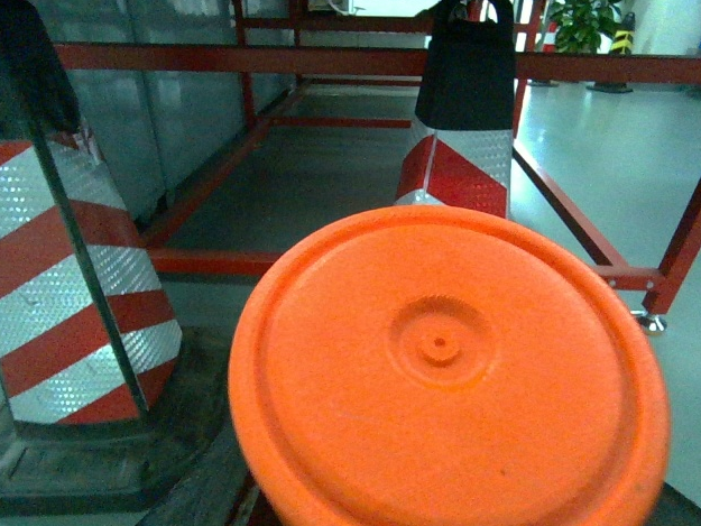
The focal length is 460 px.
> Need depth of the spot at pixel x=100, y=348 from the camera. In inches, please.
~23.9in.
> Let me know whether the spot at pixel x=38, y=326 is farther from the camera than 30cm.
Yep.
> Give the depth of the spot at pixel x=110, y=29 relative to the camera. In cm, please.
~114.0cm.
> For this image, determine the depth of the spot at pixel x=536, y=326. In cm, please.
~6.1cm.
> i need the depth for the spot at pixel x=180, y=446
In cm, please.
~66.9cm.
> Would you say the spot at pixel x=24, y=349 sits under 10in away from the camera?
Nope.
